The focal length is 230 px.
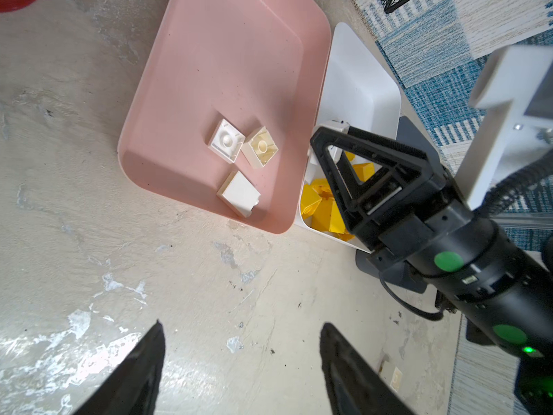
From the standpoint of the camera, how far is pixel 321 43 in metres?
0.31

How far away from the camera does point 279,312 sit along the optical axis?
12.10 inches

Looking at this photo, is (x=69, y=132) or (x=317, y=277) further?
(x=317, y=277)

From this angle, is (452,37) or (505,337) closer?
(505,337)

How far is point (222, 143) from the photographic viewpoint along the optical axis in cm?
23.7

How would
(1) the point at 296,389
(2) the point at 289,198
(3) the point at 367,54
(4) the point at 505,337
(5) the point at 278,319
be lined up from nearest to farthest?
(4) the point at 505,337, (2) the point at 289,198, (5) the point at 278,319, (1) the point at 296,389, (3) the point at 367,54

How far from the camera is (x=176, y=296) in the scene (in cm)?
21.9

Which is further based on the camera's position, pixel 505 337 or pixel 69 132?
pixel 505 337

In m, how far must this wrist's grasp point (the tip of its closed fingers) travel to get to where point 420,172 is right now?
0.14

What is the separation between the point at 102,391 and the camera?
5.7cm

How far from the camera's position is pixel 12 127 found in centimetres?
13.9

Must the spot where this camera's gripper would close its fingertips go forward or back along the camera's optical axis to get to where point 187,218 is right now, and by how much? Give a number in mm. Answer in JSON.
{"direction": "forward", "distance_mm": 131}

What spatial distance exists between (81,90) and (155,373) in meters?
0.21

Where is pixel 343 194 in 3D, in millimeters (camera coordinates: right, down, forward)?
(51, -10, 195)

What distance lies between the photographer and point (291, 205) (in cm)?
27.4

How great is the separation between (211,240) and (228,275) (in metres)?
0.04

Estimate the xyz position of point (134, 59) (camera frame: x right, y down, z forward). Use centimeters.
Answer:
(-13.0, -12.7, 19.2)

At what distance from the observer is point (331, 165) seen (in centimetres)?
19.5

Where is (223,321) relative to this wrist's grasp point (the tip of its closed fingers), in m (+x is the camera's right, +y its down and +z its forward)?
(-0.044, 0.069, 0.160)

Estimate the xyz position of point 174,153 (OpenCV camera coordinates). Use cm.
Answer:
(-10.2, -5.0, 21.5)

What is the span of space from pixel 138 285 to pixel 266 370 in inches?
7.56

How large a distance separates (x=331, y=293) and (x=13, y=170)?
1.274ft

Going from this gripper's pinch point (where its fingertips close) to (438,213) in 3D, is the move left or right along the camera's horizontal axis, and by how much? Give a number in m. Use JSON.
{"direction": "right", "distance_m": 0.111}

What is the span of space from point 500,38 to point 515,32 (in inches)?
0.63

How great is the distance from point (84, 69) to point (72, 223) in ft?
0.39

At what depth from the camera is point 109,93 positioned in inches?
7.04

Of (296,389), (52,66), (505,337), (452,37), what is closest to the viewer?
(52,66)
